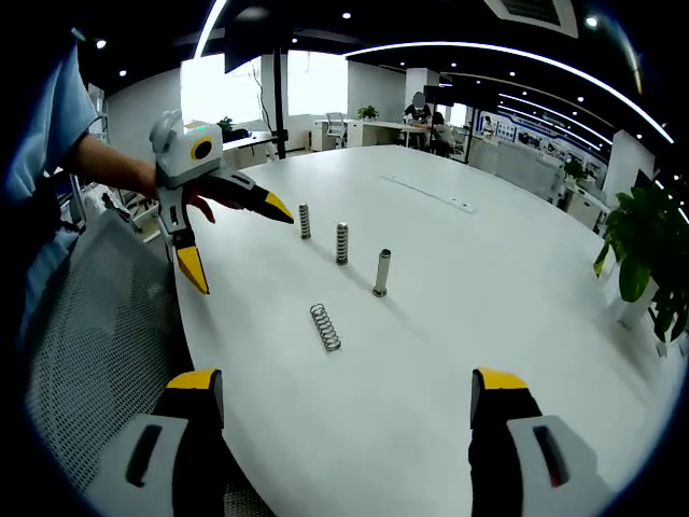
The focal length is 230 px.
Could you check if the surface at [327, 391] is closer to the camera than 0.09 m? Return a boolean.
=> False
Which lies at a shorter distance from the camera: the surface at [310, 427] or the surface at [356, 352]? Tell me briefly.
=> Looks like the surface at [310, 427].
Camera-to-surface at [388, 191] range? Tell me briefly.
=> The surface at [388, 191] sits about 0.53 m away.
